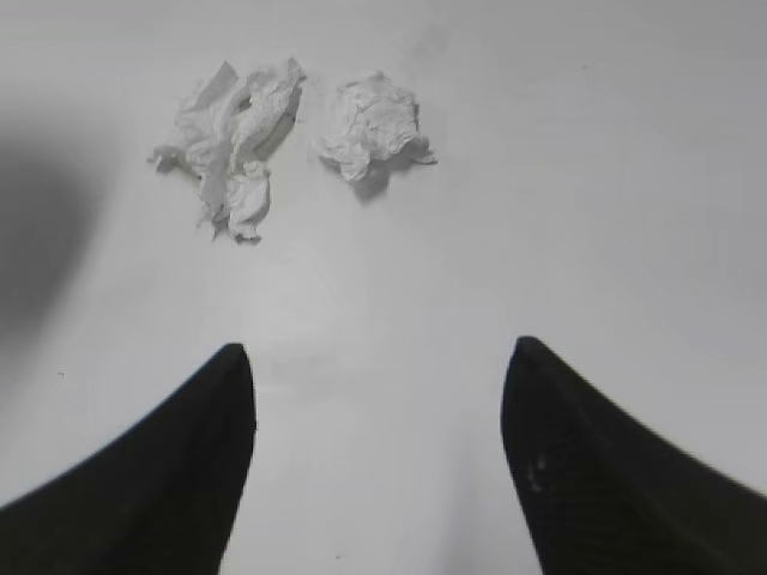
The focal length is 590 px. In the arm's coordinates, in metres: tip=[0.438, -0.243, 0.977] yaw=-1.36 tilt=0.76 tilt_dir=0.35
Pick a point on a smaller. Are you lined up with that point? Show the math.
Smaller: at (373, 120)
Going straight down, the gripper lands at: (423, 431)
Offset right in the image ≈ -0.021 m
Offset up in the image ≈ 0.168 m
Image right, in the arm's axes = (cos(yaw), sin(yaw)) = (cos(-1.36), sin(-1.36)) = (0.209, -0.978)
Image up, in the arm's axes = (-sin(yaw), cos(yaw)) = (0.978, 0.209)
Move = offset right · image right + offset up · image up = -0.021 · (0.209, -0.978) + 0.168 · (0.978, 0.209) = (0.160, 0.056) m
New position = tip + move = (0.438, -0.243) + (0.160, 0.056) = (0.598, -0.187) m
Length of the move = √(0.160² + 0.056²) = 0.170 m
Lined up (within 0.02 m)? 0.170 ≥ 0.02, so no
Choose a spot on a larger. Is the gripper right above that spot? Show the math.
Larger: at (234, 137)
Going straight down, the gripper lands at: (423, 431)
Offset right in the image ≈ -0.103 m
Offset up in the image ≈ 0.165 m
Image right, in the arm's axes = (cos(yaw), sin(yaw)) = (cos(-1.36), sin(-1.36)) = (0.209, -0.978)
Image up, in the arm's axes = (-sin(yaw), cos(yaw)) = (0.978, 0.209)
Move = offset right · image right + offset up · image up = -0.103 · (0.209, -0.978) + 0.165 · (0.978, 0.209) = (0.140, 0.135) m
New position = tip + move = (0.438, -0.243) + (0.140, 0.135) = (0.578, -0.108) m
Length of the move = √(0.140² + 0.135²) = 0.194 m
Lined up (within 0.02 m)? 0.194 ≥ 0.02, so no
